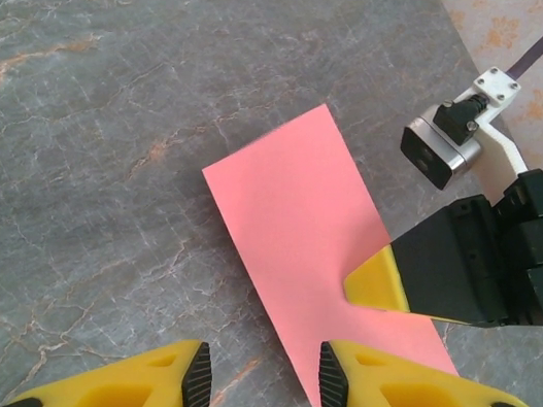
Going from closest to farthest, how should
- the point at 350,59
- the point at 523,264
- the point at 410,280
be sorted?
the point at 523,264 → the point at 410,280 → the point at 350,59

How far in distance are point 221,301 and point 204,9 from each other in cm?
27.6

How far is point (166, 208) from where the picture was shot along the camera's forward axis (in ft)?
0.95

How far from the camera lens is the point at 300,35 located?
448 mm

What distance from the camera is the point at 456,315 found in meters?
0.20

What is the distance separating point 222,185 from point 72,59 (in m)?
0.16

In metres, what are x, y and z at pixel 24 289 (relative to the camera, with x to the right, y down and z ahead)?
(-0.141, 0.049, 0.225)

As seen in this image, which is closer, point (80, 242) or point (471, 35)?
point (80, 242)

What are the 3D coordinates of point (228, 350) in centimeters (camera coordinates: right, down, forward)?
(-2.9, 10.0, 27.2)

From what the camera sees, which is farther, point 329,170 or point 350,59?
point 350,59

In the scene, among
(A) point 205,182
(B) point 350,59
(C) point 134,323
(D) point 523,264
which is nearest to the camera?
(D) point 523,264

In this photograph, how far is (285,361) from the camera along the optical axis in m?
0.29

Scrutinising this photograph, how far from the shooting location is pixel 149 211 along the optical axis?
28.1cm

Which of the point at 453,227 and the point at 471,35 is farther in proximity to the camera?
the point at 471,35

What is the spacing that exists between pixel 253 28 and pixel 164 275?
0.27 meters

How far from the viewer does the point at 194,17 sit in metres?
0.38

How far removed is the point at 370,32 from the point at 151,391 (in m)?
0.55

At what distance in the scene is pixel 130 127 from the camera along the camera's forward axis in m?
0.30

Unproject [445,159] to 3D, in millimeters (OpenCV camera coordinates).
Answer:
(99, -25, 234)

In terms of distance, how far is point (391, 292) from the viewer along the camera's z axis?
8.08 inches

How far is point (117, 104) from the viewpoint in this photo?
30.0 centimetres

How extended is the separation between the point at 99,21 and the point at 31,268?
0.20 m

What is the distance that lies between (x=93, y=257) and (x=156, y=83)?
0.15 meters
